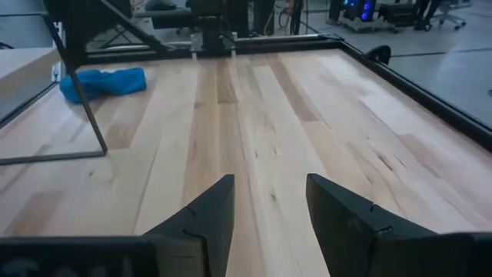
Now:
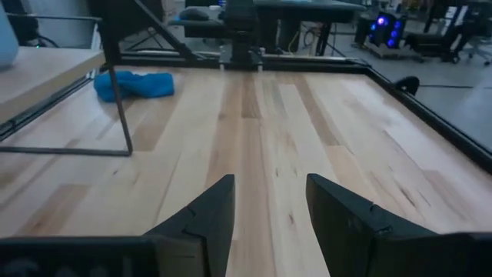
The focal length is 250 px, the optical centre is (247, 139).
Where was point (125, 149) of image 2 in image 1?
[99, 149]
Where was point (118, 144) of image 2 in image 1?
[91, 145]
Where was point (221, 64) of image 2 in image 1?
[193, 52]
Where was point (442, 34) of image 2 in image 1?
[413, 3]
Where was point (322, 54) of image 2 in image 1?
[297, 33]
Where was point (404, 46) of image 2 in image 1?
[378, 18]
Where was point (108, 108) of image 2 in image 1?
[77, 110]
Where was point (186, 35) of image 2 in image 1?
[155, 27]
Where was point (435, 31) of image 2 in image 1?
[406, 1]
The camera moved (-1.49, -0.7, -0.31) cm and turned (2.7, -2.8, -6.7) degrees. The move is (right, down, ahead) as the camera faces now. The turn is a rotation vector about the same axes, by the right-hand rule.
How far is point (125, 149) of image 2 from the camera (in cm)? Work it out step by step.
Same point in image 1: (99, 149)
Lens distortion: small
Without the rotation = (99, 149) rotated by (-2.7, 2.8, 6.7) degrees = (114, 144)
Shift in x = 114 - 125 = -11 px
Pixels from centre = 114 - 247 = -133 px
Depth = (focal length × move right - pixels from centre × move ahead) / shift = (250 × (-1.49) - (-133) × (-0.31)) / (-11) = (-372.5 - 41.23) / (-11) = -413.73 / (-11) = 37.6 cm
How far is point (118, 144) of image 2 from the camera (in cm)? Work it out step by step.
Same point in image 1: (91, 145)
Lens distortion: small
Without the rotation = (91, 145) rotated by (-2.7, 2.8, 6.7) degrees = (107, 139)
Shift in x = 107 - 118 = -11 px
Pixels from centre = 107 - 247 = -140 px
Depth = (focal length × move right - pixels from centre × move ahead) / shift = (250 × (-1.49) - (-140) × (-0.31)) / (-11) = (-372.5 - 43.4) / (-11) = -415.9 / (-11) = 37.8 cm
